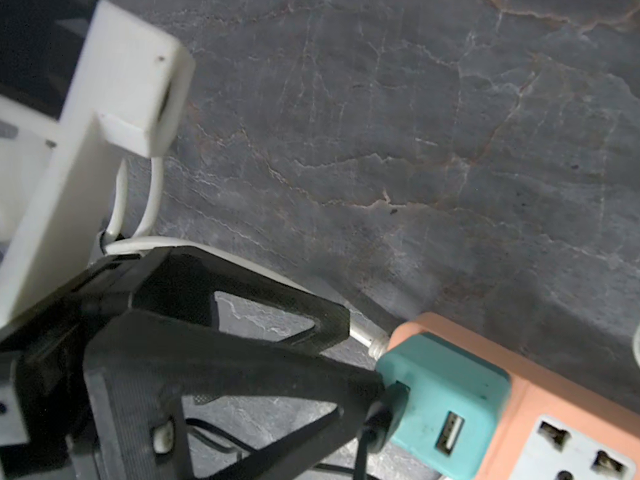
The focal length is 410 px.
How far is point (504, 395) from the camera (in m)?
0.131
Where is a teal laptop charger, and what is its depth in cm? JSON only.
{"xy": [460, 386], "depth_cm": 12.6}
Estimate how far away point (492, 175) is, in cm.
18.7
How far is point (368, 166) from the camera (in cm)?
21.4
